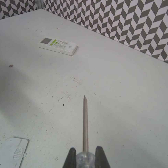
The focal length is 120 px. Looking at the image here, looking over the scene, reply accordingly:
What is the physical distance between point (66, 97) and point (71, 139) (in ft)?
0.333

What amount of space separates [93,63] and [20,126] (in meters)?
0.278

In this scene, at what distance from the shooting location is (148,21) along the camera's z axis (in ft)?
1.368

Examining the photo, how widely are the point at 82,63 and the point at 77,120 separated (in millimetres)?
201

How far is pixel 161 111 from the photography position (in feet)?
0.926

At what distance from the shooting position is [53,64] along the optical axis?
380mm

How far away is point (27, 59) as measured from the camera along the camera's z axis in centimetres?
39.2

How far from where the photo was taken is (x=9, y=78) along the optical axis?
328 millimetres

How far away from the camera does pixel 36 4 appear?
2.434ft

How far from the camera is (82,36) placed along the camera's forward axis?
21.07 inches

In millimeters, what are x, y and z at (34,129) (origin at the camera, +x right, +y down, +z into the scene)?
(-103, 89, 235)

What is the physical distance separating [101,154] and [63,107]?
8.16 inches

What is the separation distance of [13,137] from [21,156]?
0.123 feet

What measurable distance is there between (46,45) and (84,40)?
0.162 m

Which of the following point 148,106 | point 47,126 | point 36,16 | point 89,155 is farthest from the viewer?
point 36,16

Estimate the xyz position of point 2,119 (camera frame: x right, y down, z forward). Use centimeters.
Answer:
(-17.7, 7.3, 24.6)

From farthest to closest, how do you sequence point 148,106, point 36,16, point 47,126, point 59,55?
point 36,16, point 59,55, point 148,106, point 47,126

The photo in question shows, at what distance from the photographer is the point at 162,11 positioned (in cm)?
38.1

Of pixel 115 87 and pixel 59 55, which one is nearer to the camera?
pixel 115 87

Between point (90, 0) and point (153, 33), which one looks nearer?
point (153, 33)

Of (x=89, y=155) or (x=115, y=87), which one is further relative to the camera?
(x=115, y=87)

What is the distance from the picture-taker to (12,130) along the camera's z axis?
0.759 feet

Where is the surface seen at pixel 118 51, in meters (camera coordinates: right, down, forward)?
(0.138, -0.120, 0.467)
